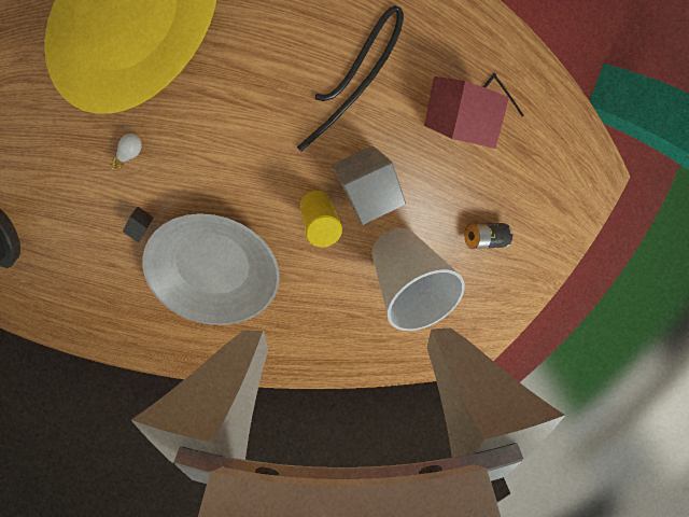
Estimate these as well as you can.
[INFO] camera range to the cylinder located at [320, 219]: 22.2 centimeters
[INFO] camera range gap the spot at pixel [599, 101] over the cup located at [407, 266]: 67.0 centimeters
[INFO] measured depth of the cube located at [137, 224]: 21.3 centimeters
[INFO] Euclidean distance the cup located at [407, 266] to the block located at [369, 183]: 8.4 centimeters
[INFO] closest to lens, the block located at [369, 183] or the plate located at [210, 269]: The block
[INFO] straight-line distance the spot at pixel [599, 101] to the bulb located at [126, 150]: 195.2 centimeters
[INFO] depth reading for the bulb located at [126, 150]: 17.0 centimeters
